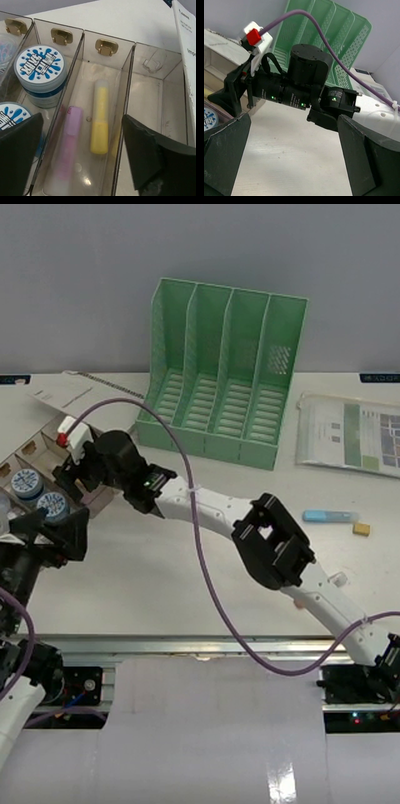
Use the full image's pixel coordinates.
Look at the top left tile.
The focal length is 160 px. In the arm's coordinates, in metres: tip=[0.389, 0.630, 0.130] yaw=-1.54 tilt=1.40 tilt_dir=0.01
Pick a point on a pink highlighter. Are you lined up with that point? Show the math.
Pink highlighter: pixel (67, 142)
Spot straight below the gripper: (77, 143)
Gap right in the image ≈ -0.015 m
Gap up in the image ≈ 0.000 m
Image right, in the arm's axes = (cos(yaw), sin(yaw)) = (cos(-1.54), sin(-1.54)) = (0.031, -1.000)
Image up, in the arm's axes = (-sin(yaw), cos(yaw)) = (1.000, 0.031)
Move = gap right × image right + gap up × image up = -0.015 × (0.031, -1.000) + 0.000 × (1.000, 0.031) = (0.000, 0.015) m
Target = tip + move = (0.389, 0.630) + (0.000, 0.015) = (0.389, 0.645) m
Length of the move = √(0.000² + 0.015²) = 0.015 m
Lined up (within 0.02 m)? 0.015 < 0.02, so yes
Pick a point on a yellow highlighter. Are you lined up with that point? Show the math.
Yellow highlighter: pixel (99, 119)
Spot straight below the gripper: (77, 143)
Gap right in the image ≈ 0.030 m
Gap up in the image ≈ 0.033 m
Image right, in the arm's axes = (cos(yaw), sin(yaw)) = (cos(-1.54), sin(-1.54)) = (0.031, -1.000)
Image up, in the arm's axes = (-sin(yaw), cos(yaw)) = (1.000, 0.031)
Move = gap right × image right + gap up × image up = 0.030 × (0.031, -1.000) + 0.033 × (1.000, 0.031) = (0.034, -0.029) m
Target = tip + move = (0.389, 0.630) + (0.034, -0.029) = (0.423, 0.601) m
Length of the move = √(0.034² + (-0.029)²) = 0.045 m
Lined up (within 0.02 m)? 0.045 ≥ 0.02, so no
